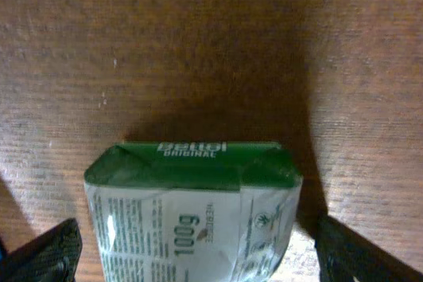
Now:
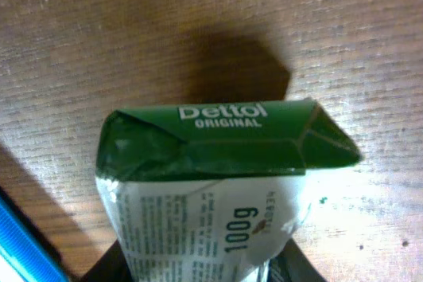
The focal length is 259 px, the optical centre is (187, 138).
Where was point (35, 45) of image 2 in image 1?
[83, 131]
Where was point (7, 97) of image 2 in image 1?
[41, 164]
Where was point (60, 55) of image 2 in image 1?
[101, 143]
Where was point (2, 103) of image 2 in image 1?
[34, 167]
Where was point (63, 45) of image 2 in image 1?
[106, 137]
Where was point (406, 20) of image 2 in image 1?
[373, 177]
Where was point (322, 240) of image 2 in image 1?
out of view
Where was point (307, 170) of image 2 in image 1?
moved
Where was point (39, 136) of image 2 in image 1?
[56, 200]
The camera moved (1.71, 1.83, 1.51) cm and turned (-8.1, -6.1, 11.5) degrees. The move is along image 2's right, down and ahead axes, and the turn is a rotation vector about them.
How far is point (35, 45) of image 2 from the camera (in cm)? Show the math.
Same point in image 1: (83, 131)
Lens distortion: small
With the camera's turn undone = (83, 131) rotated by (8.1, 6.1, -11.5) degrees = (110, 113)
Parallax in x = 110 − 35 = 75 px
Pixels from centre = 110 − 187 = -77 px
Depth = (focal length × move right − pixels from centre × move ahead) / parallax = (259 × 1.71 − (-77) × 1.51) / 75 = (442.89 − (-116.27)) / 75 = 559.16 / 75 = 7.5 cm
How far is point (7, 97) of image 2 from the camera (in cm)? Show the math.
Same point in image 1: (41, 164)
Lens distortion: small
With the camera's turn undone = (41, 164) rotated by (8.1, 6.1, -11.5) degrees = (81, 151)
Parallax in x = 81 − 7 = 74 px
Pixels from centre = 81 − 187 = -106 px
Depth = (focal length × move right − pixels from centre × move ahead) / parallax = (259 × 1.71 − (-106) × 1.51) / 74 = (442.89 − (-160.06)) / 74 = 602.95 / 74 = 8.1 cm
